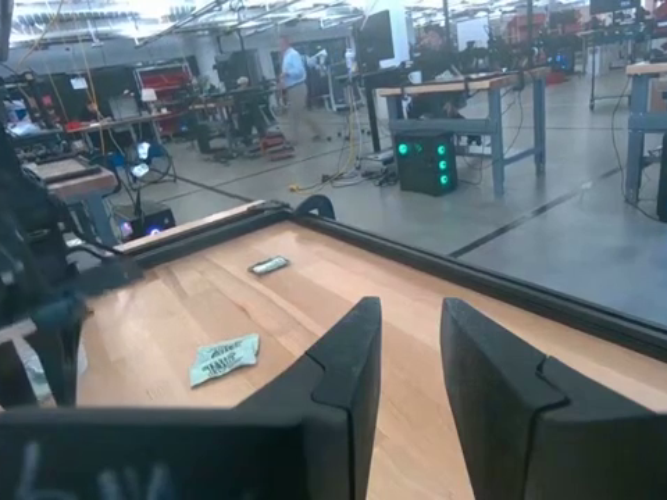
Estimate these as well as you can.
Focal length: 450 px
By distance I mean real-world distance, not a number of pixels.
What's the spatial distance between the point at (84, 403) and the point at (442, 222)?
About 285.0 centimeters.
which is nearer, the point at (113, 470) or the point at (544, 49)
The point at (113, 470).
I'd like the distance from the camera to the point at (307, 61).
About 464.2 centimeters.
At what distance from the camera does the point at (646, 385) appear?
About 30.6 centimeters.
